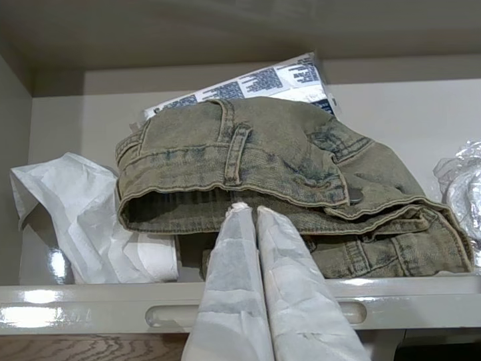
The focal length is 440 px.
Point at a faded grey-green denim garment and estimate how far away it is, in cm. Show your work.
Position in the image: (263, 151)
Edges: (119, 143), (456, 223)
Apparent span = √((456 − 119)² + (223 − 143)²) = 346 px
True span ≈ 27.7 cm
Distance from the camera = focal length × true span / apparent span = 440 × 27.7 / 346 = 35.2 cm
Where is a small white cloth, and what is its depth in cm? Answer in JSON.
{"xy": [115, 254], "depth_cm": 40.0}
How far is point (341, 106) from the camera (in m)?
0.498
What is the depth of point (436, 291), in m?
0.251
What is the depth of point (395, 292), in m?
0.253
